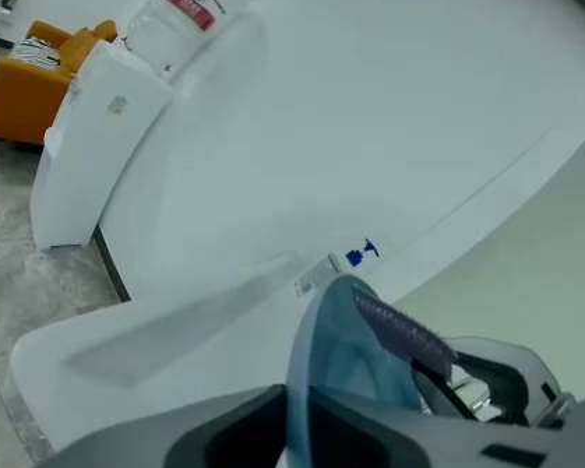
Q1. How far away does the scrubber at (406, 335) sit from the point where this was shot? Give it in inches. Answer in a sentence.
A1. From the viewpoint of this photo, the scrubber at (406, 335) is 4.7 in away.

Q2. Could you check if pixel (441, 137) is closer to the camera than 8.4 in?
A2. no

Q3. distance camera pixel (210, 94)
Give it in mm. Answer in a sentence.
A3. The estimated depth of pixel (210, 94) from the camera is 670 mm.

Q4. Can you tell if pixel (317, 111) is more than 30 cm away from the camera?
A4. yes

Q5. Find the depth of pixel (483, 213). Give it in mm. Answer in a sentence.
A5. Pixel (483, 213) lies at roughly 407 mm from the camera.

